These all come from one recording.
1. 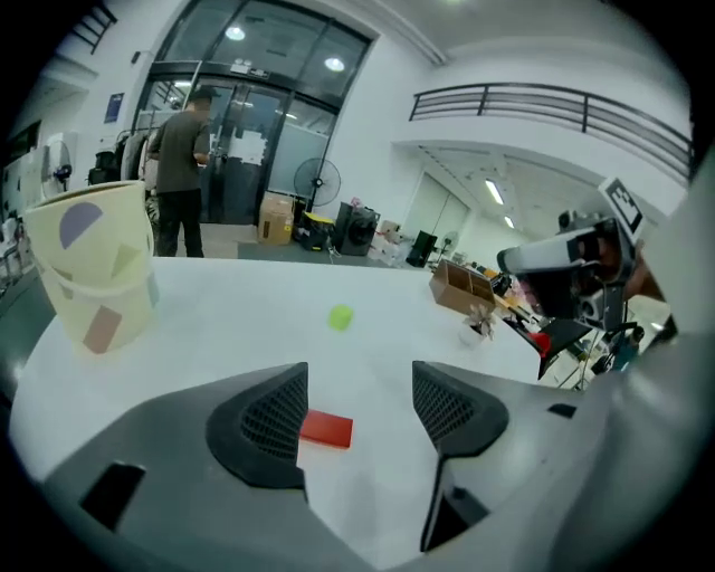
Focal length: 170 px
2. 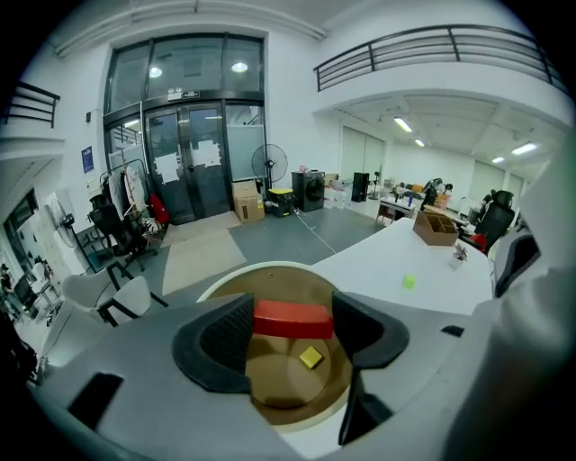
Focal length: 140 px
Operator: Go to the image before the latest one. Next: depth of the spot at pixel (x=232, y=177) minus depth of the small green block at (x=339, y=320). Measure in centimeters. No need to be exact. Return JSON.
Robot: {"answer_cm": 184}
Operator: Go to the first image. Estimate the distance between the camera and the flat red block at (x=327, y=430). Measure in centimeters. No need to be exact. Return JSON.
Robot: {"answer_cm": 13}
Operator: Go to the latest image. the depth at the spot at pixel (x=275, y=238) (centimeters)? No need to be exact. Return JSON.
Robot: {"answer_cm": 204}
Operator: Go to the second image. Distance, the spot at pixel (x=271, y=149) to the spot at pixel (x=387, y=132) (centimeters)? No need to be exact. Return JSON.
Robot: {"answer_cm": 546}
